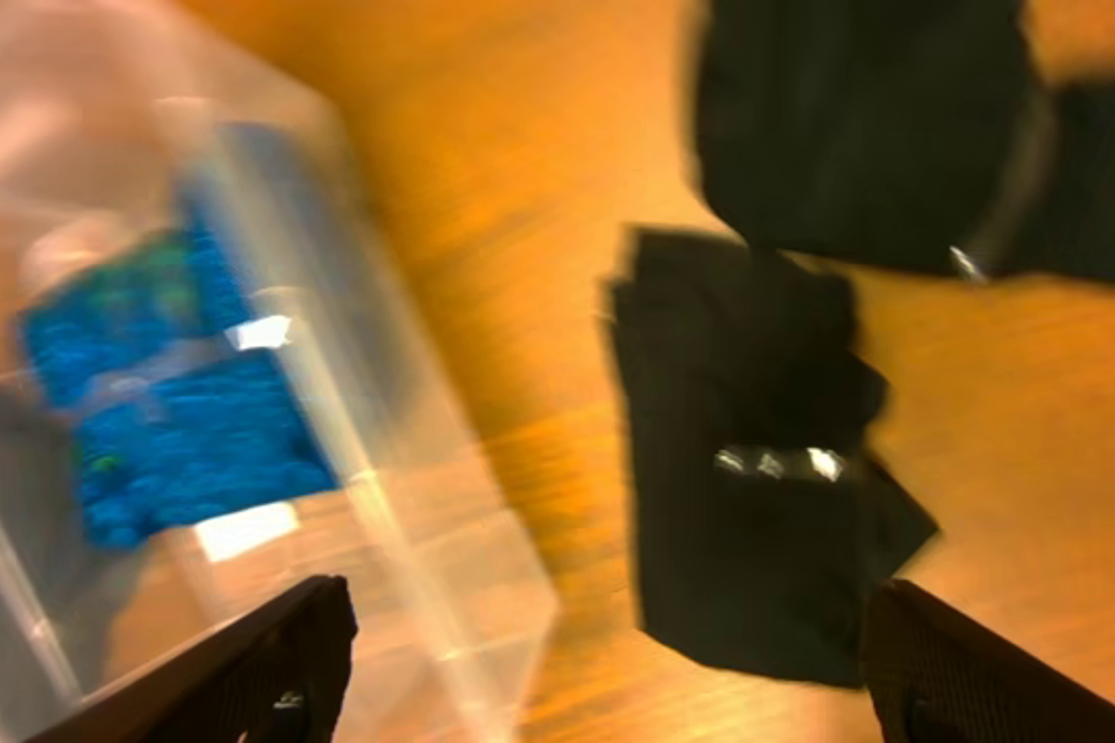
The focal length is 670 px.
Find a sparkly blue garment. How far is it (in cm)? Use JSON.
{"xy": [190, 430], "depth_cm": 39.7}
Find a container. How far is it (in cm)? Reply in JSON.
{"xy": [108, 95], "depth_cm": 32.6}
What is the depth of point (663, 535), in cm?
34.5
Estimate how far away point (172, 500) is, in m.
0.42
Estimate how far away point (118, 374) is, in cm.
39.7
